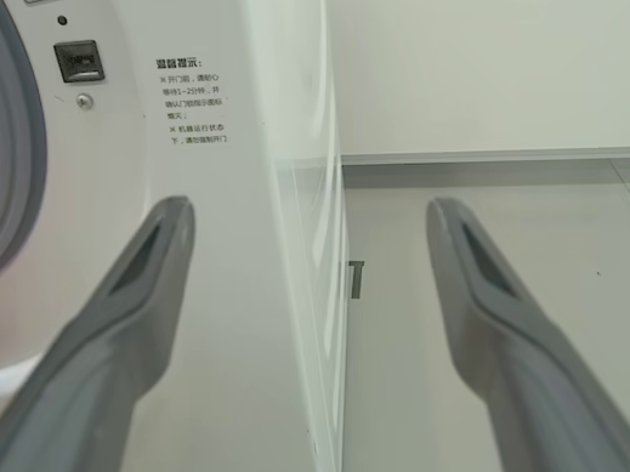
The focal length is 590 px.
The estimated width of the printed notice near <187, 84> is 1 inch.
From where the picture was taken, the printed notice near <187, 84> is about 11 inches away.
